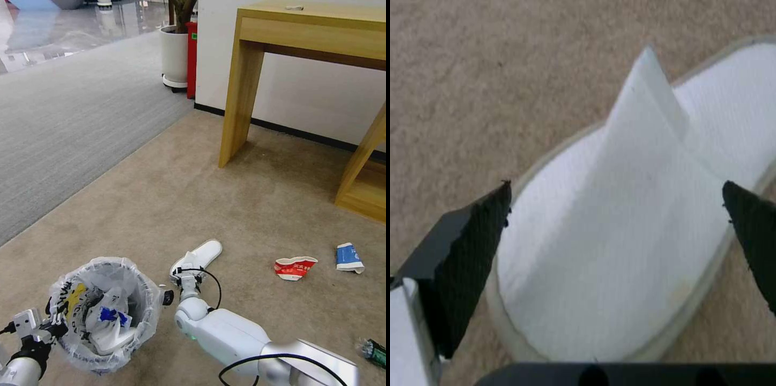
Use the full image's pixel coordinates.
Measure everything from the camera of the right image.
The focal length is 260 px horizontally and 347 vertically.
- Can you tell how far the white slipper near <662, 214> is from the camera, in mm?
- Roughly 151 millimetres from the viewpoint.
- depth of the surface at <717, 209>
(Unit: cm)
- 15.9 centimetres.
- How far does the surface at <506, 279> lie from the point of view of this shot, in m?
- The depth is 0.139 metres.
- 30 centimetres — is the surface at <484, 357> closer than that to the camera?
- Yes
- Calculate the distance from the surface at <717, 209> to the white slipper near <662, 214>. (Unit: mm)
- It's about 39 millimetres.
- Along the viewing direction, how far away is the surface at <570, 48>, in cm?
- Around 23.2 centimetres.
